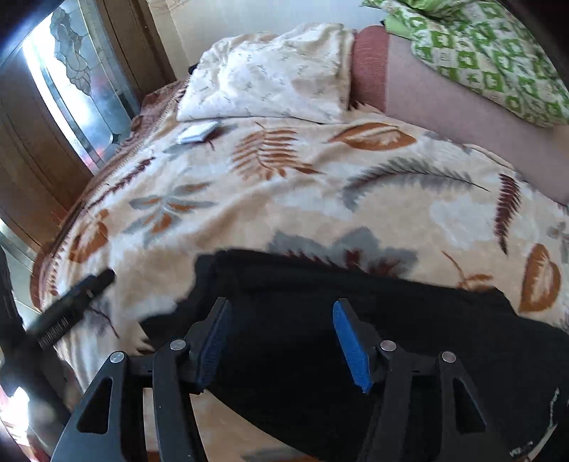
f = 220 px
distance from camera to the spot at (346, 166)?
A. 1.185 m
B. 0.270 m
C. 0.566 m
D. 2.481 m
B
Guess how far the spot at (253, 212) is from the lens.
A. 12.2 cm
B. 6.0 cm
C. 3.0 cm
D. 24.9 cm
D
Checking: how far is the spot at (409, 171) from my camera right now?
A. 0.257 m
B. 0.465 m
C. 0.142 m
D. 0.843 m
A
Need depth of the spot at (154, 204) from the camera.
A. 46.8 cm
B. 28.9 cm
B
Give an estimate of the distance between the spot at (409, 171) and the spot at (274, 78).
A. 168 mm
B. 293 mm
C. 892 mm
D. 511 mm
B
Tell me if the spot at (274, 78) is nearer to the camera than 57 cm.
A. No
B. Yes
B
